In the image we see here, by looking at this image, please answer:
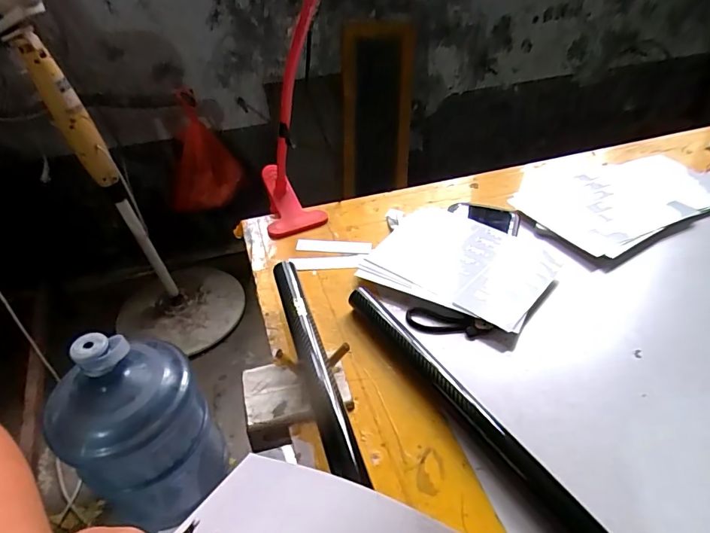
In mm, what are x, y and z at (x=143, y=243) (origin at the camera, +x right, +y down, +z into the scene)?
(-602, -65, 1253)

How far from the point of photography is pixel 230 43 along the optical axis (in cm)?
129.4

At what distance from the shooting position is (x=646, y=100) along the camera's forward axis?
1.674 m

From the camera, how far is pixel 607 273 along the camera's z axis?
45.1cm

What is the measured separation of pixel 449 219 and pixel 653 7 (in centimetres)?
165.1

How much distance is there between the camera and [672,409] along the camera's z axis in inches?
13.10

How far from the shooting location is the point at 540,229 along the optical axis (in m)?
0.500

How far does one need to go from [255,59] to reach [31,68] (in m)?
0.597

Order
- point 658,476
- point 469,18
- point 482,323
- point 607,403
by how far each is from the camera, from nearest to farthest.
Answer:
point 658,476 → point 607,403 → point 482,323 → point 469,18

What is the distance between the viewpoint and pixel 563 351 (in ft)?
1.239

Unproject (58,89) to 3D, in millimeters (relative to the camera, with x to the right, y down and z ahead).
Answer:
(-643, -384, 954)

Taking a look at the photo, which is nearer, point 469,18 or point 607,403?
point 607,403

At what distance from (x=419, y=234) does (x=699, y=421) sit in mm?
293

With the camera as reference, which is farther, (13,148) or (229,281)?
(229,281)

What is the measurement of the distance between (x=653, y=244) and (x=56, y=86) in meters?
1.137

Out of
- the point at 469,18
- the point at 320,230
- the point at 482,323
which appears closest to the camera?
the point at 482,323

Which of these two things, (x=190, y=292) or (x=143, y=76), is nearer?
(x=143, y=76)

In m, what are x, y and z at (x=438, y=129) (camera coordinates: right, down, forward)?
(0.303, -0.493, 1.591)

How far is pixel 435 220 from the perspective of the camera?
0.510 meters

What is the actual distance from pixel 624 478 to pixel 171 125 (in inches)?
54.51

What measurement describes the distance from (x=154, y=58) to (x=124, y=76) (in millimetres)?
99

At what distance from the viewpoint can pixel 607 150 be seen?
2.099ft

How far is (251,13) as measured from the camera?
50.00 inches
